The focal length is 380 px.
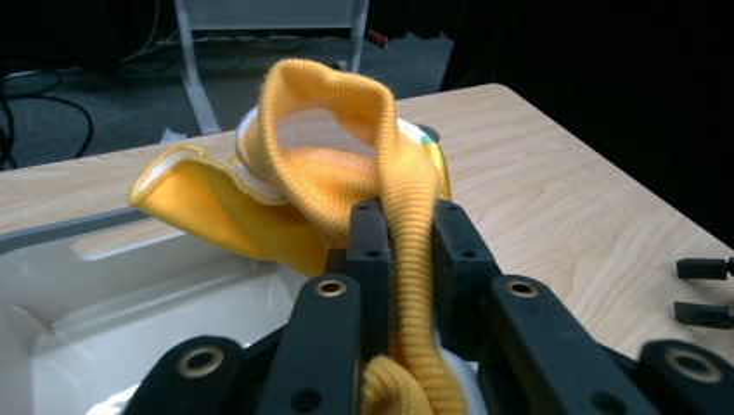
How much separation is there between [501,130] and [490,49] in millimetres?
930

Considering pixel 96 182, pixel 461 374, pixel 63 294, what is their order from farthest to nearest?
pixel 96 182 → pixel 63 294 → pixel 461 374

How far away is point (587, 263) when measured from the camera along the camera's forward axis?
40.9 centimetres

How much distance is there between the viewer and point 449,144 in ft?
1.70

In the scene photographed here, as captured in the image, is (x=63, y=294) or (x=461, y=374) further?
(x=63, y=294)

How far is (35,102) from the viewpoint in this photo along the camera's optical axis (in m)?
1.35

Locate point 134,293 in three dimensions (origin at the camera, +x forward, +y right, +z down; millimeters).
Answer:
(290, -181, 66)

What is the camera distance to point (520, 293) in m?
0.07

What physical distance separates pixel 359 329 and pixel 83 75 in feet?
6.31

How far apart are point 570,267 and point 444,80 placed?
127.1 cm

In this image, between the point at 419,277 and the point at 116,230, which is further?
the point at 116,230

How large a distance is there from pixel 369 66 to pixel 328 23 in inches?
17.51

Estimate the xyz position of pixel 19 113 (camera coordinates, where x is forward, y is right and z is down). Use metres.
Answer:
(1.303, -1.213, -0.331)

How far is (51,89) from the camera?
141.7cm

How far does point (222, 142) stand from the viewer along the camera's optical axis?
17.20 inches

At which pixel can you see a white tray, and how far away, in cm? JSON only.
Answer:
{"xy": [130, 303], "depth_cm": 28.6}

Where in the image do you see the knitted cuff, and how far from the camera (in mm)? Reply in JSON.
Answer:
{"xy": [338, 111], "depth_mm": 137}

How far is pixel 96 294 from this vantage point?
272 millimetres

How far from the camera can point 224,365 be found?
2.24 inches
